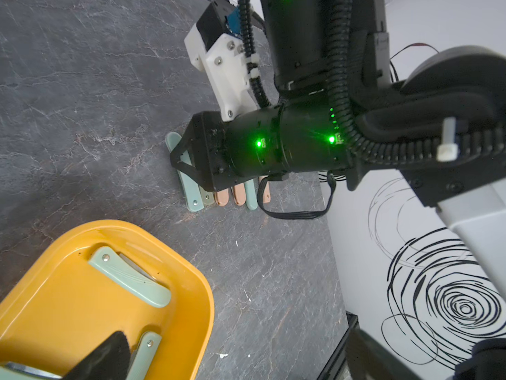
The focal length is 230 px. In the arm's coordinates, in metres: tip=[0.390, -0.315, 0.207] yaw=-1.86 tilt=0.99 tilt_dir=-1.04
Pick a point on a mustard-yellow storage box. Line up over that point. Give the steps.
Mustard-yellow storage box: pixel (69, 297)
Going straight down, the gripper lands at: (96, 292)
Offset right in the image: about -0.021 m
Offset up in the image: about -0.002 m
Image right, in the arm's axes = (cos(yaw), sin(yaw)) = (cos(-1.86), sin(-1.86)) = (-0.285, -0.958)
Image up, in the arm's axes = (-sin(yaw), cos(yaw)) = (0.958, -0.285)
Move = offset right * image right + offset up * image up = -0.021 * (-0.285, -0.958) + (-0.002) * (0.958, -0.285) = (0.004, 0.021) m
Goal = tip + move = (0.390, -0.315) + (0.004, 0.021) = (0.394, -0.294) m
Length of the move = sqrt(0.004^2 + 0.021^2) = 0.021 m
Lined up to begin with (within 0.02 m)? 0.021 >= 0.02, so no
